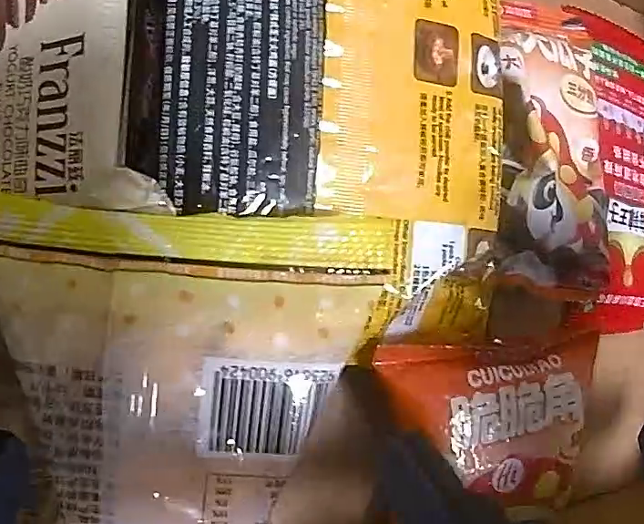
**is the point at [202, 489] closer than 19cm to the camera
(Y/N)**
Y

**is the point at [17, 95] closer than 20cm to the camera
(Y/N)**
Y

**is the point at [220, 51] closer than 20cm to the camera
(Y/N)**
Y

**is the point at [239, 256] closer than 20cm to the camera
(Y/N)**
Y

**is the point at [304, 375] closer than 24cm to the camera
(Y/N)**
Y

**is the point at [216, 54] closer than 24cm to the camera
(Y/N)**
Y

